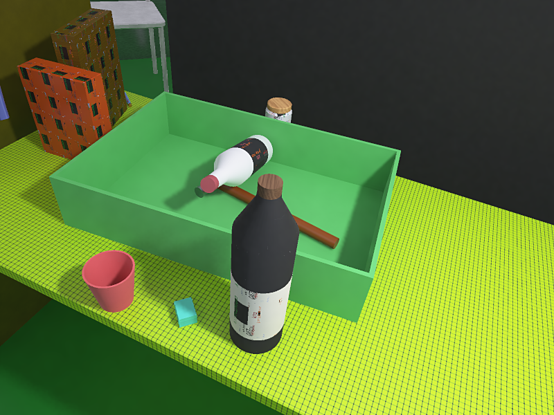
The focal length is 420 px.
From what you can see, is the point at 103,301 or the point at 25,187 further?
the point at 25,187

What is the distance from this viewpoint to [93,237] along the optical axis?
0.815 m

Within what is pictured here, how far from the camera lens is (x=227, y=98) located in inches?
59.62

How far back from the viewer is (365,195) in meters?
0.990

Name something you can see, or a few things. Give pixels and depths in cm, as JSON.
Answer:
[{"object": "box", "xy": [65, 106], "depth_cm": 89.6}, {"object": "bottle", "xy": [262, 268], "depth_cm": 52.3}, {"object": "block", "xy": [185, 312], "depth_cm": 67.7}]

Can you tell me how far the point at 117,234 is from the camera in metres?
0.795

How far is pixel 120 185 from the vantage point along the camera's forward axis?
0.937 meters

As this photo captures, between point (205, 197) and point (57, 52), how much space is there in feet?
1.478

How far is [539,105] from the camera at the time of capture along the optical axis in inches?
43.66

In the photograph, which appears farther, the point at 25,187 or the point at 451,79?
the point at 451,79

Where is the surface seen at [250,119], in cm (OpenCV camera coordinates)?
(-6.5, -21.4, 100.6)

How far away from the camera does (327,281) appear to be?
0.678m

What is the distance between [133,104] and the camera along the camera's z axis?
1231 millimetres

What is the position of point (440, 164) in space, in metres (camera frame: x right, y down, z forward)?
(0.519, -0.138, 1.321)

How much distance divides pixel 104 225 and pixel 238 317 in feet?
1.154

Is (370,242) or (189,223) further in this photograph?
(370,242)

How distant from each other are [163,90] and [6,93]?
1.710m

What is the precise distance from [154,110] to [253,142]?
27.3cm
